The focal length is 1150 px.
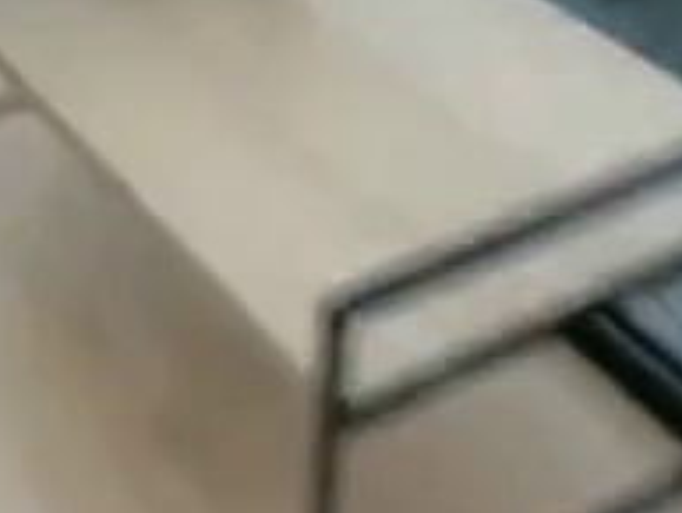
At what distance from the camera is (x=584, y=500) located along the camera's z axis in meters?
0.475

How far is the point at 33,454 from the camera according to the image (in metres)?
0.466

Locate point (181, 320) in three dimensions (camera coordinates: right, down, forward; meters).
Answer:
(-0.076, 0.030, 0.538)

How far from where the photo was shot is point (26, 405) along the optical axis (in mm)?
487

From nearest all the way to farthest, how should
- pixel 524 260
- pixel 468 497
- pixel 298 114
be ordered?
1. pixel 524 260
2. pixel 298 114
3. pixel 468 497

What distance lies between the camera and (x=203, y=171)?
1.247 feet

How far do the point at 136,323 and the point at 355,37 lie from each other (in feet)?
0.563

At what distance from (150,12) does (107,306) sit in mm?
148

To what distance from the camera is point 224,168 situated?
38.3 centimetres

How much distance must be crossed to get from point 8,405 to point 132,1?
0.584ft

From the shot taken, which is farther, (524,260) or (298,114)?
(298,114)

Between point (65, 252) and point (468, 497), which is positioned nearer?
point (468, 497)

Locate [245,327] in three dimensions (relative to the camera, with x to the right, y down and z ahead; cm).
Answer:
(-2.9, 2.1, 33.3)

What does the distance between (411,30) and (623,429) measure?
0.192 metres

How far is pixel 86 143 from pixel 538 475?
23.2cm

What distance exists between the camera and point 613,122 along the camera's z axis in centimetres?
41.7

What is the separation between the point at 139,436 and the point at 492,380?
0.160m

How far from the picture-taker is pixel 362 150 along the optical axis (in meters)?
0.396

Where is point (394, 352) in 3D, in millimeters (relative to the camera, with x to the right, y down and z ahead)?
(13, 27, 321)

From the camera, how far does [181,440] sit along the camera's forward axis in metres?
0.480

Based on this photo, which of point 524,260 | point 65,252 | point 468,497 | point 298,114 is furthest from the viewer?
point 65,252

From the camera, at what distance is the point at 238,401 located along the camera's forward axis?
0.501 meters

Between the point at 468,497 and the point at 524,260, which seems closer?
the point at 524,260
